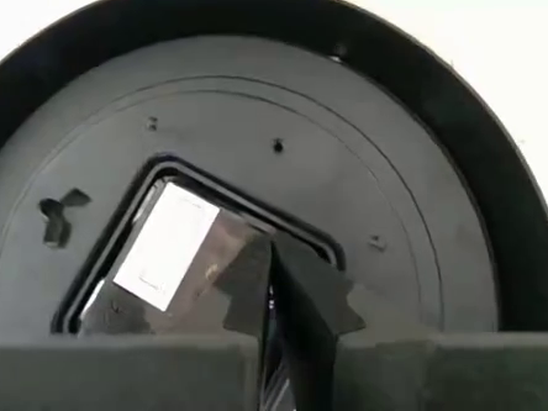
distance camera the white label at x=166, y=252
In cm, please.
12.5 cm.
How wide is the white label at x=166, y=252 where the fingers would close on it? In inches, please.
0.8 in.
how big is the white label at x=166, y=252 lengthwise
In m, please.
0.036 m.
